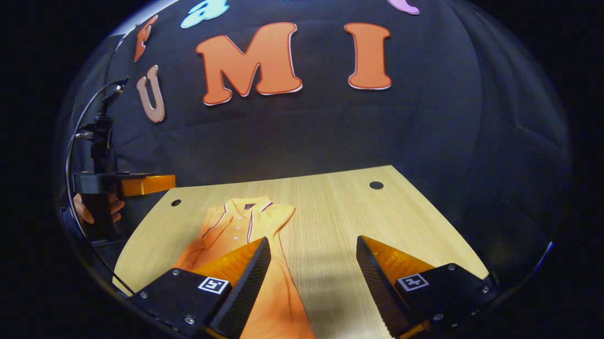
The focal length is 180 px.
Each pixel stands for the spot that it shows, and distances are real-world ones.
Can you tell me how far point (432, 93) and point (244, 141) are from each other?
74.6 centimetres

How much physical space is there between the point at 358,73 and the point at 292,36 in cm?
25.3

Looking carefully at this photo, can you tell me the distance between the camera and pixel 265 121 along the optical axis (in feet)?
1.863

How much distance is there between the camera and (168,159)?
63.0 centimetres

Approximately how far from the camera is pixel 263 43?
1.319ft

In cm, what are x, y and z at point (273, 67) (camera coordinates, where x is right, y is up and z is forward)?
(-9.1, 35.3, 45.3)

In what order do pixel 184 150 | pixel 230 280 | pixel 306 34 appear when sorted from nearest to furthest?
pixel 230 280, pixel 306 34, pixel 184 150

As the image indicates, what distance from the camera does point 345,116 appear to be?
567 mm

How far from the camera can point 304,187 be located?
2.062 feet

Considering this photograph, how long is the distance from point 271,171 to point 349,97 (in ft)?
1.392

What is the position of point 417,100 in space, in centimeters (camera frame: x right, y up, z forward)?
(43.5, 29.9, 51.8)

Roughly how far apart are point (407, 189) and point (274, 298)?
525 mm

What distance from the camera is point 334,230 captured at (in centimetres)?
41.0

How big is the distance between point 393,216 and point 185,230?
2.025ft

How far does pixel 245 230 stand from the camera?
0.430 m

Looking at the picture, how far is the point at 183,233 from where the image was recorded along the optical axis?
424 mm

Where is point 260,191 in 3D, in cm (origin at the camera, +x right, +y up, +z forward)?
(-15.4, -9.2, 63.4)

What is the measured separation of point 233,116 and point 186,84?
243mm

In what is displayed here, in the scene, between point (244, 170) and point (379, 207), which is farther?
point (244, 170)

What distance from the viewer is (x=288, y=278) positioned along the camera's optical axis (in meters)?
0.287

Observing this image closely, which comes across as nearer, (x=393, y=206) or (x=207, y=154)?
(x=393, y=206)

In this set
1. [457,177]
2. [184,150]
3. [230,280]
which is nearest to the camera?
[230,280]

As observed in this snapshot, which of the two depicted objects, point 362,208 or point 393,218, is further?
point 362,208
